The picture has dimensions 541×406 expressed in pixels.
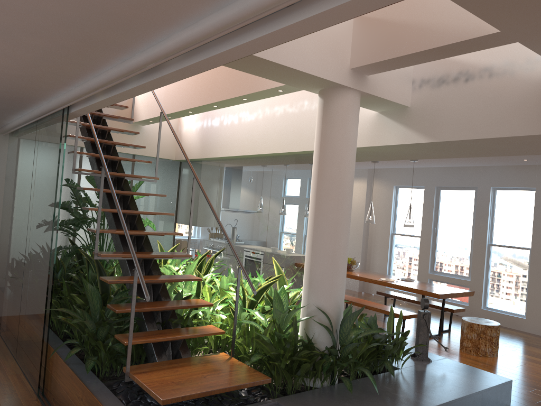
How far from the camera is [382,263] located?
389 inches

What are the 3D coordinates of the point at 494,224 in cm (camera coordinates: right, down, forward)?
(392, 38, 818)

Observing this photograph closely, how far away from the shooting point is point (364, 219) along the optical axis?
10203 mm

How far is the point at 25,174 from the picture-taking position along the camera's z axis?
4734 millimetres

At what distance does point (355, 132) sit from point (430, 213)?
6.06 metres

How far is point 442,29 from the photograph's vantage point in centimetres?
286

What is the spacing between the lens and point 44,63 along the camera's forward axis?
2658mm

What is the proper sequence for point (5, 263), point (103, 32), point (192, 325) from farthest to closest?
point (5, 263), point (192, 325), point (103, 32)

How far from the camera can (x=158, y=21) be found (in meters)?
1.90

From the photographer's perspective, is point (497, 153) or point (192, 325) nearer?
point (192, 325)

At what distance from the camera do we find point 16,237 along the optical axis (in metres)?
4.86

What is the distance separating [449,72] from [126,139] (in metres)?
4.71

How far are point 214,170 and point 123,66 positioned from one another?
421cm

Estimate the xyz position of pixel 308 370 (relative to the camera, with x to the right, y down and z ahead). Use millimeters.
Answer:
(263, 1162, 3256)

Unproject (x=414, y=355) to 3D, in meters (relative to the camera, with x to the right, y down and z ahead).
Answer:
(1.33, 1.41, 4.33)

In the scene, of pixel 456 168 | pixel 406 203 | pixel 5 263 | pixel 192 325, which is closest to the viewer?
pixel 192 325

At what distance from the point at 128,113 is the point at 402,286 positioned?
4.66 meters

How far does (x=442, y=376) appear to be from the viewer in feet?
12.7

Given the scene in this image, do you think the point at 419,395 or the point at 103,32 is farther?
the point at 419,395

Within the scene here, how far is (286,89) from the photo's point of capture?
4193 millimetres

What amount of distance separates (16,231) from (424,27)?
14.1 ft

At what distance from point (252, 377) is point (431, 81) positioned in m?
2.65

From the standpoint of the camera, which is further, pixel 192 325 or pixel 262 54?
pixel 192 325
